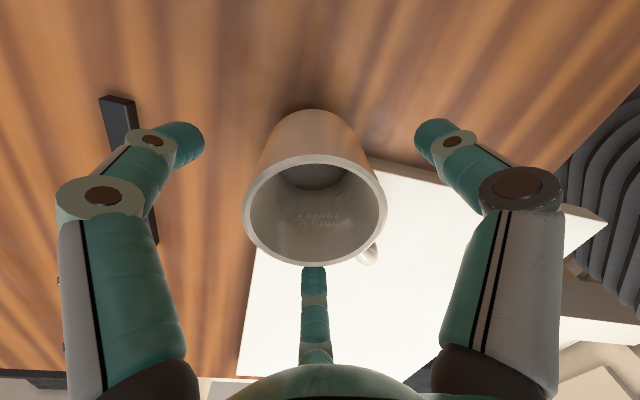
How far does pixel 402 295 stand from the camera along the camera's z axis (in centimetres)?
29.3

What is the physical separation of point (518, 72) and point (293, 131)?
17.5cm

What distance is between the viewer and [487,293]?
0.05 metres

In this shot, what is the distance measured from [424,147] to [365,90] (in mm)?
90

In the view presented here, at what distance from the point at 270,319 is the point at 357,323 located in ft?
0.39

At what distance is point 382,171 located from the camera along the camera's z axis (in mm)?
188

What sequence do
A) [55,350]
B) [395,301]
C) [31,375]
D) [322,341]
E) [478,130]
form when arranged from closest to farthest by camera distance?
[322,341] → [478,130] → [395,301] → [55,350] → [31,375]

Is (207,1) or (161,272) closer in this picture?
(161,272)

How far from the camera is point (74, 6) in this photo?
14.0cm

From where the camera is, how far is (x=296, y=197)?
17.6 cm

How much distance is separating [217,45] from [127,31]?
0.177 feet

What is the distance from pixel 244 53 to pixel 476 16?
151mm

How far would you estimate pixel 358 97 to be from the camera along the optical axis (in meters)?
0.18

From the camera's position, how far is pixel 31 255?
0.26m

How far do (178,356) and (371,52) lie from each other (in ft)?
0.60

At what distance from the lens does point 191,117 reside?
181 mm

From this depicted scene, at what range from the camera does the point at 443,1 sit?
14.6cm

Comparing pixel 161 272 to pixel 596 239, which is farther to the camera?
pixel 596 239

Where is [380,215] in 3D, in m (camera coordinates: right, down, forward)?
(0.029, 0.007, 0.115)

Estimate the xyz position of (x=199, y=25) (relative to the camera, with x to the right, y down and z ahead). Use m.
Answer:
(-0.075, -0.109, 0.148)

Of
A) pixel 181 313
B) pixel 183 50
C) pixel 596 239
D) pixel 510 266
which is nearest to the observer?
pixel 510 266

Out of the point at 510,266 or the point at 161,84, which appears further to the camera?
the point at 161,84

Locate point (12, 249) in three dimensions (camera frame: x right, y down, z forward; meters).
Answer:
(-0.329, 0.053, 0.254)
